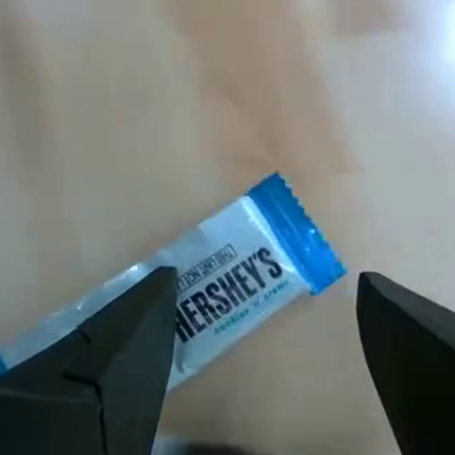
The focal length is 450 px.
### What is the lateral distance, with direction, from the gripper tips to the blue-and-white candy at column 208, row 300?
1.7cm to the left

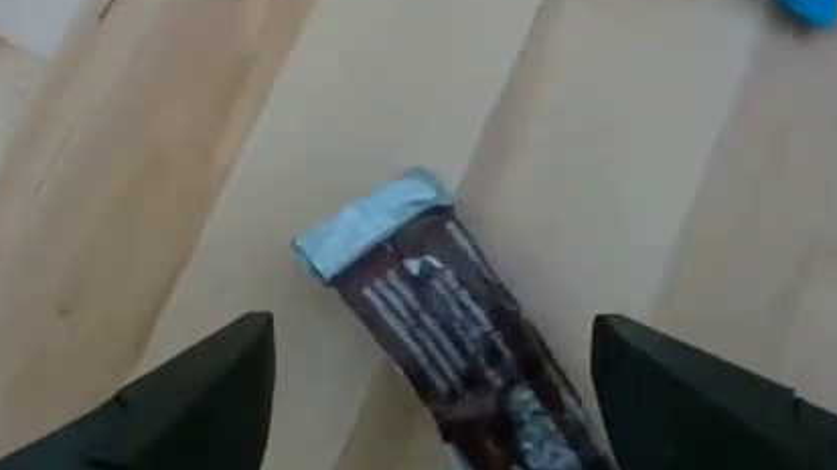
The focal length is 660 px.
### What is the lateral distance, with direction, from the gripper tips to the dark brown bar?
0.9cm to the right

